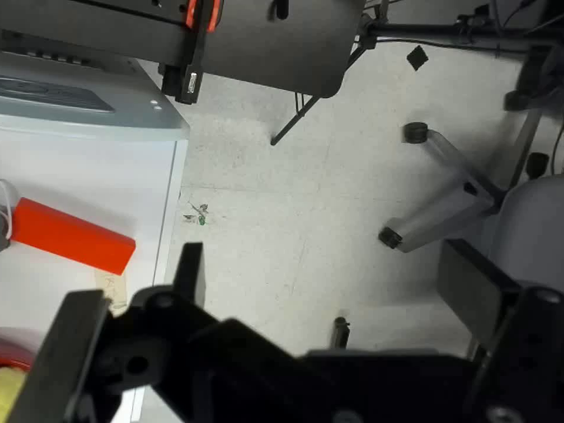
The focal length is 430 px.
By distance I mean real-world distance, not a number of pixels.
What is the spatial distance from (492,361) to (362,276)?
4.888ft

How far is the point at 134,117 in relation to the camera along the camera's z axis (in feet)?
1.017

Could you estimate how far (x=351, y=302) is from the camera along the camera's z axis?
157.6 centimetres

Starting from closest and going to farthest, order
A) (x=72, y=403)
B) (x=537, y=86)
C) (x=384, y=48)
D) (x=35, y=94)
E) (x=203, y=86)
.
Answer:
(x=72, y=403)
(x=35, y=94)
(x=203, y=86)
(x=384, y=48)
(x=537, y=86)

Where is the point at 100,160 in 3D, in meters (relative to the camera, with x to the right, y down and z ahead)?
(-0.134, -0.038, 0.308)

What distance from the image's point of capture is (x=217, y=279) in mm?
1336

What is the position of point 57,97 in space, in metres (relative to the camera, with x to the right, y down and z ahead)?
(-0.167, -0.084, 0.307)

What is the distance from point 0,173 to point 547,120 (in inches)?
65.45

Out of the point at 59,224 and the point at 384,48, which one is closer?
the point at 59,224

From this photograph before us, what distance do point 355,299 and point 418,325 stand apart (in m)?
0.352

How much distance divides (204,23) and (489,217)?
4.566ft

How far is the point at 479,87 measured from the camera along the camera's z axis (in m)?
1.404

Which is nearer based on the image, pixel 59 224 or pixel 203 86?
pixel 59 224

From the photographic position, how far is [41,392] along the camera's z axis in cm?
7.9

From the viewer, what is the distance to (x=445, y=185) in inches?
59.49

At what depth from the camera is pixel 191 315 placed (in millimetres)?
106

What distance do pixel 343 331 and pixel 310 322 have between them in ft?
0.423

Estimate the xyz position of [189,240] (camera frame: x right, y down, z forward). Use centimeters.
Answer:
(-27.2, 8.5, 124.6)

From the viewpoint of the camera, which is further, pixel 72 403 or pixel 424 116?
pixel 424 116

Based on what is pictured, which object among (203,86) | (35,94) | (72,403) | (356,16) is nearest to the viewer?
(72,403)

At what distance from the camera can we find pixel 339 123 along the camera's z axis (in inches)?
50.33

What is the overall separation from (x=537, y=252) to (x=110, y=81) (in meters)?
0.936

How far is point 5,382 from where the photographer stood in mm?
272
